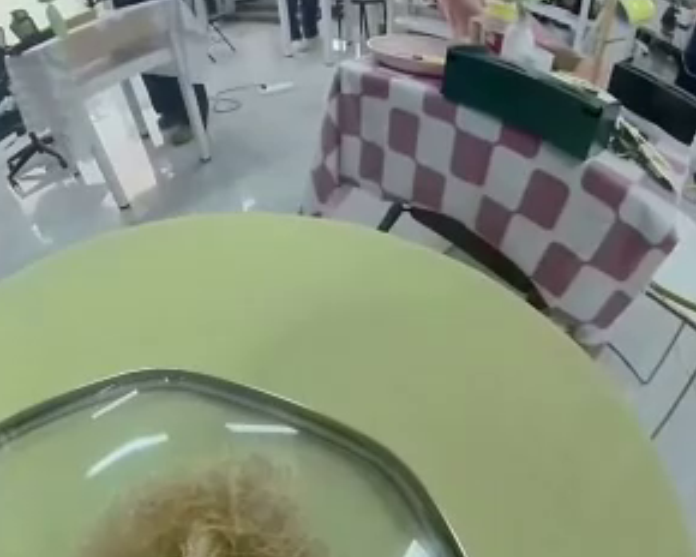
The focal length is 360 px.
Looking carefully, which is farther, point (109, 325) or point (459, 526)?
point (109, 325)

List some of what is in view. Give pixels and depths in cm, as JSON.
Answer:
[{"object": "scrubber", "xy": [219, 510], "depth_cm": 8.8}, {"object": "lid", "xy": [30, 495], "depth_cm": 10.6}]

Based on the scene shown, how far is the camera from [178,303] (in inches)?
8.10

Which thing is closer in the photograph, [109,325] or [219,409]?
[219,409]

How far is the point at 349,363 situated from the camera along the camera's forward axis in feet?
0.616

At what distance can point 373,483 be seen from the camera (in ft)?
0.468

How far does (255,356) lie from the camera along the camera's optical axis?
0.605ft

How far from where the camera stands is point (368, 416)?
0.167 metres

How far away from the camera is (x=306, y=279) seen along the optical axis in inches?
8.97

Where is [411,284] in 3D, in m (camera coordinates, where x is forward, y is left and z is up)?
(0.234, -0.038, -0.003)

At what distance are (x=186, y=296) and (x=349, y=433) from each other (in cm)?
13.0

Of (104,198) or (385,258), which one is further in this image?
(104,198)

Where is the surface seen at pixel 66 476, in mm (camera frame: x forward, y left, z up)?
(118, 130, -90)

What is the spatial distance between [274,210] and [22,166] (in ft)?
6.605

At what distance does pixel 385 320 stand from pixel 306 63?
341.9 centimetres

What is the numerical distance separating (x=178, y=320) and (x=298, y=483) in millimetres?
118

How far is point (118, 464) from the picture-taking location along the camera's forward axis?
129mm

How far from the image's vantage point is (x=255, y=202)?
1597 mm
